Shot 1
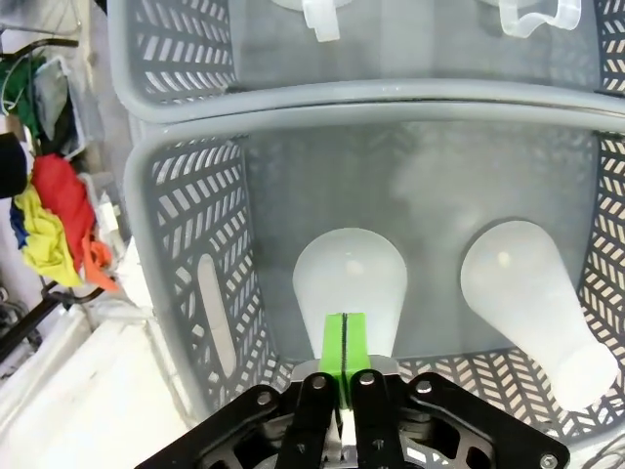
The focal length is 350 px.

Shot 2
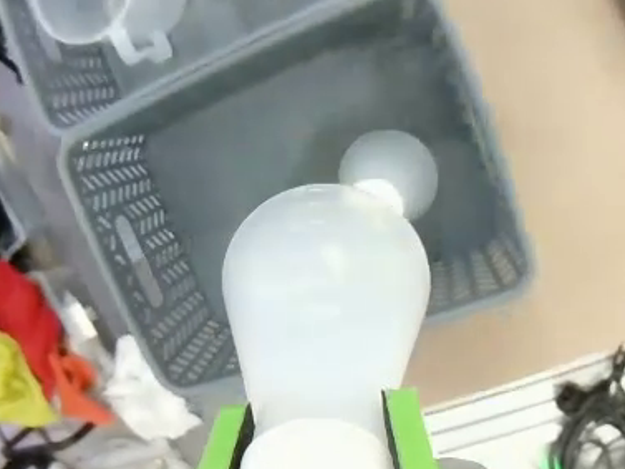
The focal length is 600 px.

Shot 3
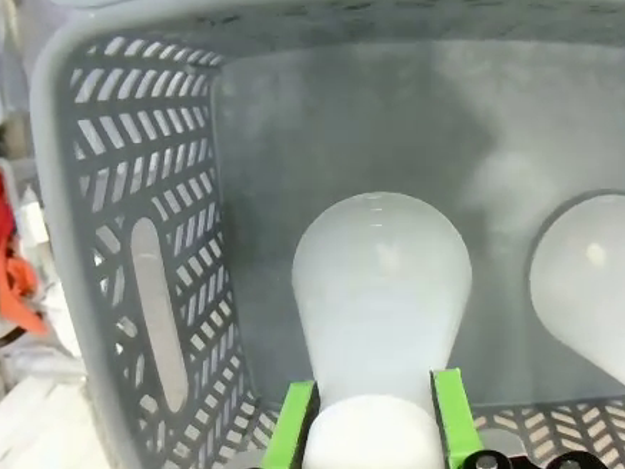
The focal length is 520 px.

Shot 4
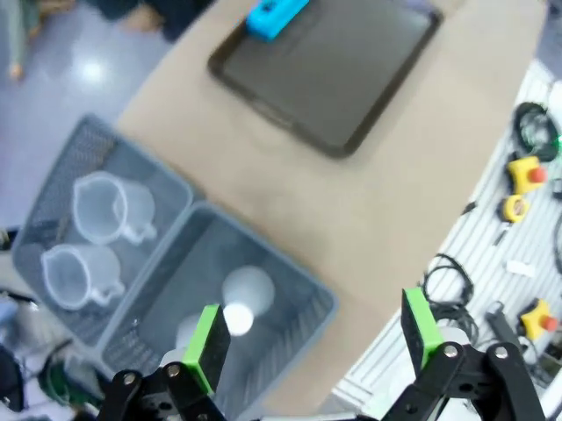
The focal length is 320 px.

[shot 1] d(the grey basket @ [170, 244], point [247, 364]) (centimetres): 12.4
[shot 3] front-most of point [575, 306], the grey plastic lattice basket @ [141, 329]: grey plastic lattice basket @ [141, 329]
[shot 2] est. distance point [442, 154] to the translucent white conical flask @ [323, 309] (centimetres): 36.0
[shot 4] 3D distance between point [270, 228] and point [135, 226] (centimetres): 21.0
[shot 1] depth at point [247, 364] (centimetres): 24.1
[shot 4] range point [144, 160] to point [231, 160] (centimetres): 15.3
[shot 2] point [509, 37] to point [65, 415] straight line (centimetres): 151.4
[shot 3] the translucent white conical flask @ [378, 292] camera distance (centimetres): 17.7
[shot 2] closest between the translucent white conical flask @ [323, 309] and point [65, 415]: translucent white conical flask @ [323, 309]
